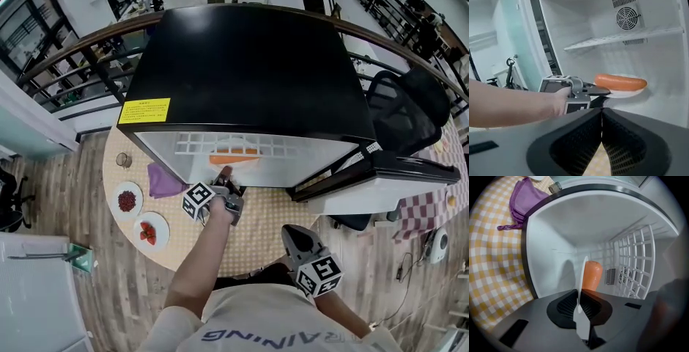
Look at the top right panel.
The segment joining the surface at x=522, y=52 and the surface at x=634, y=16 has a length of 205.3 cm.
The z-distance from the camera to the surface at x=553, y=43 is 36.2 cm.
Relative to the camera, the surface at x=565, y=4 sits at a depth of 35.0 cm.
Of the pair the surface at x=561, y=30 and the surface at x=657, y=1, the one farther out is the surface at x=561, y=30.
